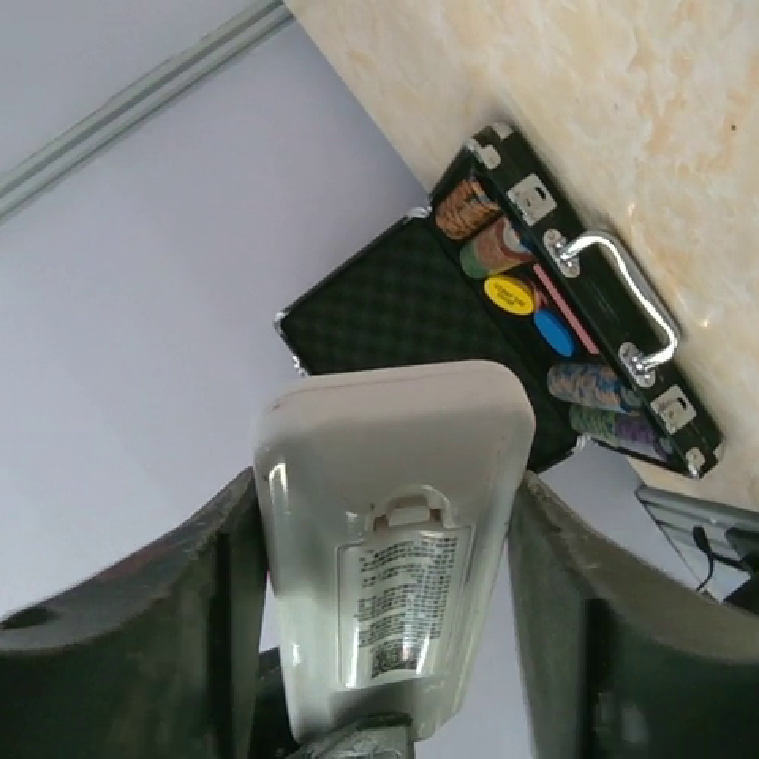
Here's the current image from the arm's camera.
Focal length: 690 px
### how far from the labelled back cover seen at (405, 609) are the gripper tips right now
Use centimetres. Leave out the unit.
2.8

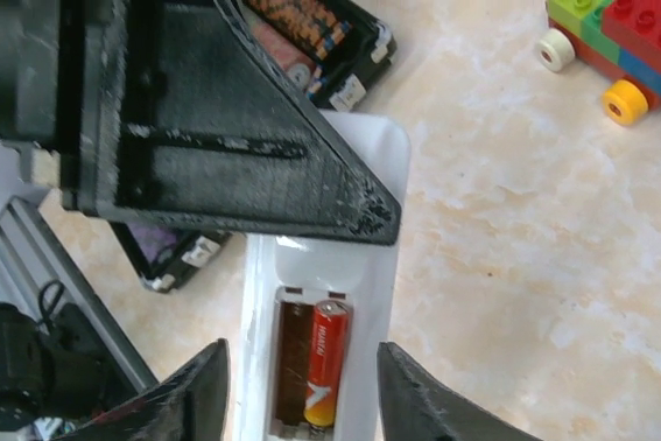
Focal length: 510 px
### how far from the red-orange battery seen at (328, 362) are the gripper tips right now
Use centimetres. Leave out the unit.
1.1

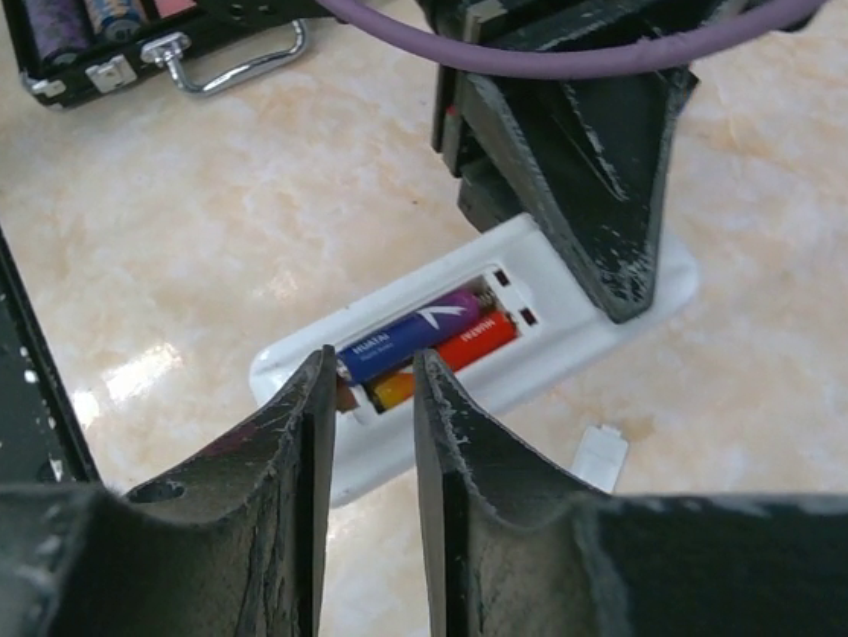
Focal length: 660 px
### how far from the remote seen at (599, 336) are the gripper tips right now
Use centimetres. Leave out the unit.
7.0

